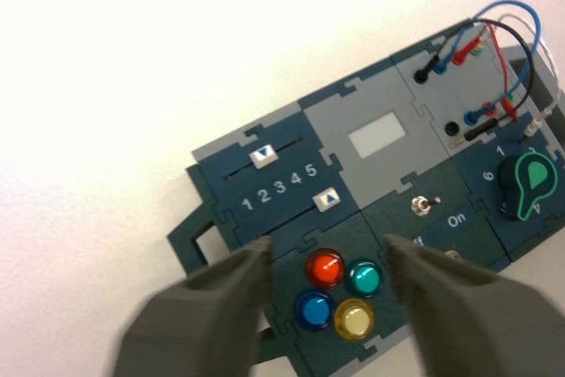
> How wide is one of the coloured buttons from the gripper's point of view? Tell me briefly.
3.2 centimetres
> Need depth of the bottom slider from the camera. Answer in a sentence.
The camera is 27.2 centimetres from the bottom slider.
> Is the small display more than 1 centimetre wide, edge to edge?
Yes.
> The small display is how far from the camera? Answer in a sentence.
The small display sits about 30.2 centimetres away.
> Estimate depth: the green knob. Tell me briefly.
29.2 centimetres or so.
